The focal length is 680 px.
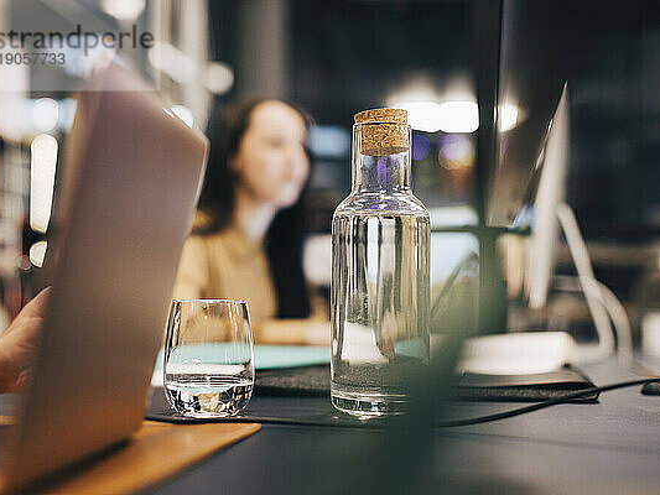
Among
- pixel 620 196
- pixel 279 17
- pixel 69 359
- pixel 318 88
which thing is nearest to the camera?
pixel 69 359

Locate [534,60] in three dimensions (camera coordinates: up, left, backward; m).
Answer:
(0.09, -0.10, -0.32)

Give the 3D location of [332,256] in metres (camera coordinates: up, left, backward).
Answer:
(-0.01, 0.00, -0.51)

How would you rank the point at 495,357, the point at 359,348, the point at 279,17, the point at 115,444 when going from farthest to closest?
the point at 279,17
the point at 495,357
the point at 359,348
the point at 115,444

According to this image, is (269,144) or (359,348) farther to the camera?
(269,144)

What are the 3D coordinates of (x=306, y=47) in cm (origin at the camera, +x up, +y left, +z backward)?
(173, 20, -585)

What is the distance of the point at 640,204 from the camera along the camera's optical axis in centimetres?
516

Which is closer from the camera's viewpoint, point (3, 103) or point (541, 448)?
point (541, 448)

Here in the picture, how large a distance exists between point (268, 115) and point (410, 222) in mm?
1751

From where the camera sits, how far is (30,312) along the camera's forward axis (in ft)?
1.37

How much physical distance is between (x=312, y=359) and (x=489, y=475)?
486 millimetres

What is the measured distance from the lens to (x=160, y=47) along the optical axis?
10.3 ft

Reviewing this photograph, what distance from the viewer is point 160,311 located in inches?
16.1

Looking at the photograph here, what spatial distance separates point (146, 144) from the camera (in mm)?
335

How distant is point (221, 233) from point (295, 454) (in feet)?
6.15

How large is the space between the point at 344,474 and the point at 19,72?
332 cm

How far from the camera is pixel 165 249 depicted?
39cm

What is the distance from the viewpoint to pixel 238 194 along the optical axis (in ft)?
7.23

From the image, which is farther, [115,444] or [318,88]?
[318,88]

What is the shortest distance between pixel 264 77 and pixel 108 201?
3.86 metres

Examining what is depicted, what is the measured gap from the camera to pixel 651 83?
4.13 m

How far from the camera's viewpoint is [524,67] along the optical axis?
0.34 m

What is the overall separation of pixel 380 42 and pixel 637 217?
309cm
